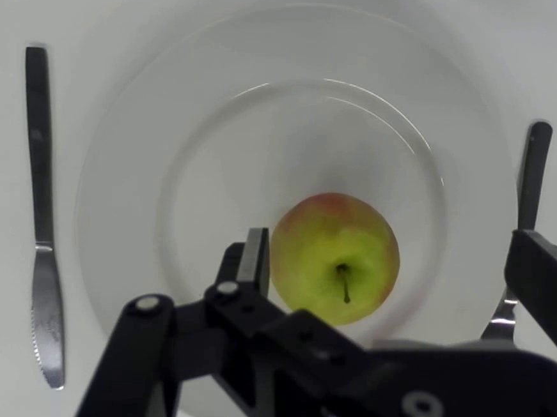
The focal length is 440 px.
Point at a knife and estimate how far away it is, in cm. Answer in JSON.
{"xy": [43, 209], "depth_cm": 25.4}
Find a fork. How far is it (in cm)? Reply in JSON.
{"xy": [531, 175], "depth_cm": 29.4}
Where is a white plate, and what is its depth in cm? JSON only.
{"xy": [293, 31], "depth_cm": 25.7}
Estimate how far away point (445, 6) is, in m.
0.272
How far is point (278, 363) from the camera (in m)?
0.088
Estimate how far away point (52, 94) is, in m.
0.248
